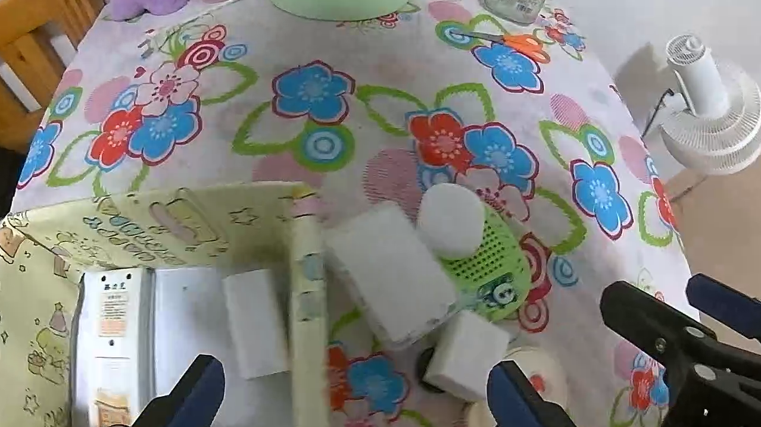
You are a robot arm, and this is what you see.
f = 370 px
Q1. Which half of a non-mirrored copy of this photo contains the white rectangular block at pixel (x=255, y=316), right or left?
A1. left

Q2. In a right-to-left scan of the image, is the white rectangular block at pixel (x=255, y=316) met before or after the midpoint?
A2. after

